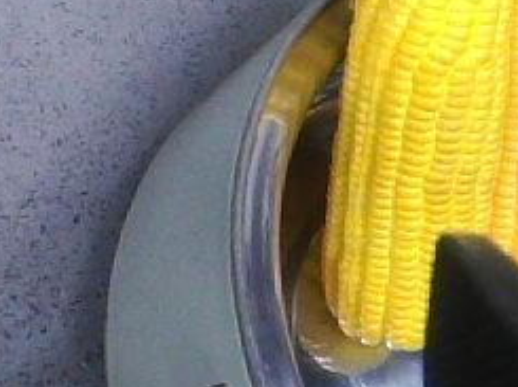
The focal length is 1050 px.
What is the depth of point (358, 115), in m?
0.301
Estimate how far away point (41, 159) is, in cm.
40.3
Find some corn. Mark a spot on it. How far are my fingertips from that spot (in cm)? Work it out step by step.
Where the fingertips would meet: at (203, 309), depth ≈ 12.0 cm
Corn: at (423, 83), depth ≈ 28.5 cm
Forward = object depth - fingertip depth = 28.5 - 12.0 = 16.5 cm
Right of the fingertips ≈ 6.0 cm
Down from the fingertips ≈ -2.0 cm
Total distance = √(forward² + right² + down²) = √(16.5² + 6.0² + (-2.0)²) = 17.7 cm
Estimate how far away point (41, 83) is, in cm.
41.8
